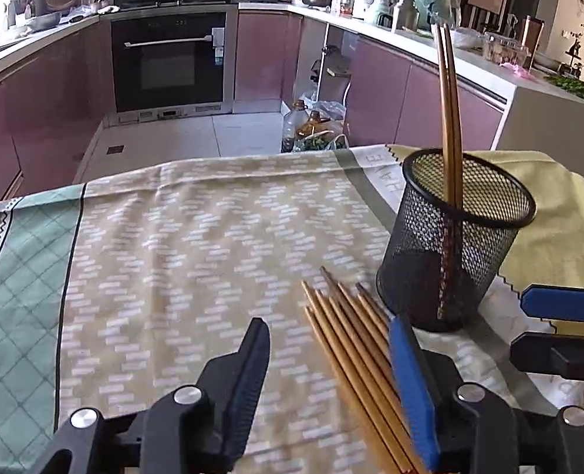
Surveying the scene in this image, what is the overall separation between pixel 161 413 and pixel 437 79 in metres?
1.016

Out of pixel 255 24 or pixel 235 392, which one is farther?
pixel 255 24

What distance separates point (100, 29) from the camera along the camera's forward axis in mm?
1735

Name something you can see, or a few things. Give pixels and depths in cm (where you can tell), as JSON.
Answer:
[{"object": "patterned cloth", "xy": [185, 253], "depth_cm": 27.2}, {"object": "black mesh cup", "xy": [456, 239]}]

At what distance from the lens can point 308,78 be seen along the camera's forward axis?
1.903 metres

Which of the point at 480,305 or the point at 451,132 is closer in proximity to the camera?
the point at 451,132

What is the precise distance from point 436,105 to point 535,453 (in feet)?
3.265

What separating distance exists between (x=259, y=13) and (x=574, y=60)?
4.208 metres

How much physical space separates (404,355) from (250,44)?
2426mm

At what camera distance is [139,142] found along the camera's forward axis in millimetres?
2019

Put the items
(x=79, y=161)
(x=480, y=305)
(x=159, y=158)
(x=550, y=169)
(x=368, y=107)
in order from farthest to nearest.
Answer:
1. (x=159, y=158)
2. (x=79, y=161)
3. (x=368, y=107)
4. (x=550, y=169)
5. (x=480, y=305)

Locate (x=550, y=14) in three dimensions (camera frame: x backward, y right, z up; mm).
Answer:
(-2936, 3078, 2765)

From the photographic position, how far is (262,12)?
6.555 ft

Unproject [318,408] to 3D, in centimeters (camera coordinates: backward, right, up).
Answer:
(-18.4, 1.3, -9.5)

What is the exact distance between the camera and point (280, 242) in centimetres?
29.1

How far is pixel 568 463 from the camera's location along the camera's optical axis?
0.045 meters

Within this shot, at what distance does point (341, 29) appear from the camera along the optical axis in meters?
1.482

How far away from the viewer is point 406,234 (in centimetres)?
21.4
